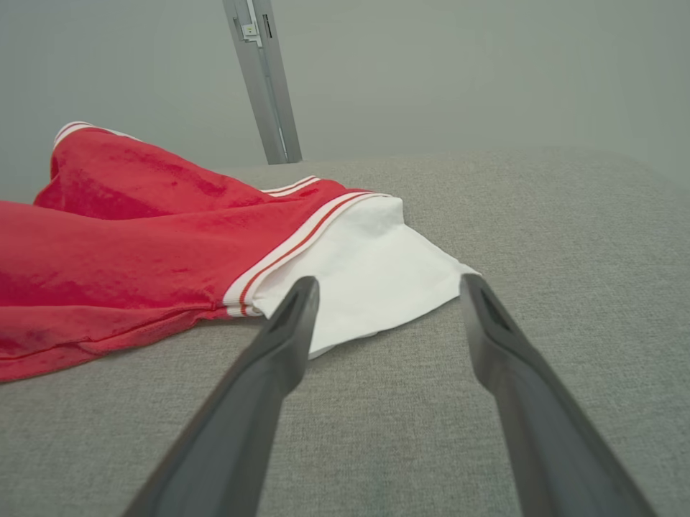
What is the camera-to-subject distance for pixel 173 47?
2.074 ft

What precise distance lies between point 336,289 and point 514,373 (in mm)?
157

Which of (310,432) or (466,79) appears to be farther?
(466,79)

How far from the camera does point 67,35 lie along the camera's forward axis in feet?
2.06

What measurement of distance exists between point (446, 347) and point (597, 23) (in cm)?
70.5

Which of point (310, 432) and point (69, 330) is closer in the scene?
point (310, 432)

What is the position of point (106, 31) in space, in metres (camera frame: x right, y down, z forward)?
(-0.410, -0.391, 0.621)

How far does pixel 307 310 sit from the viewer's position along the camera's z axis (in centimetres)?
9.6

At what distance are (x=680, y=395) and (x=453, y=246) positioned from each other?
0.15m

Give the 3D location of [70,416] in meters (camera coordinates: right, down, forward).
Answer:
(-0.140, 0.081, 0.187)

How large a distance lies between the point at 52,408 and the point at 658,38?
935mm

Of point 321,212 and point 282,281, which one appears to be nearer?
point 282,281

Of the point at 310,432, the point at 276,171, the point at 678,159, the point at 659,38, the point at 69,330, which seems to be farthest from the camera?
the point at 678,159

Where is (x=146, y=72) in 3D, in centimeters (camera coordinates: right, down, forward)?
(-35.9, -33.8, 65.8)

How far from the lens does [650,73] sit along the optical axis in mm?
599

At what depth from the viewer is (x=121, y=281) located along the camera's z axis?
229mm

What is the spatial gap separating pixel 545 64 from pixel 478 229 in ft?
1.78

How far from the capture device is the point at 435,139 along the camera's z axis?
713 millimetres

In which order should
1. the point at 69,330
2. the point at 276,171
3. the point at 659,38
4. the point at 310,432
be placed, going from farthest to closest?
the point at 659,38
the point at 276,171
the point at 69,330
the point at 310,432

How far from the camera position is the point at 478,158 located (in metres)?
0.39

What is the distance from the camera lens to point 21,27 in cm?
62.3

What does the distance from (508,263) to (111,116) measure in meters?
0.79

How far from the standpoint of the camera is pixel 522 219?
0.28m
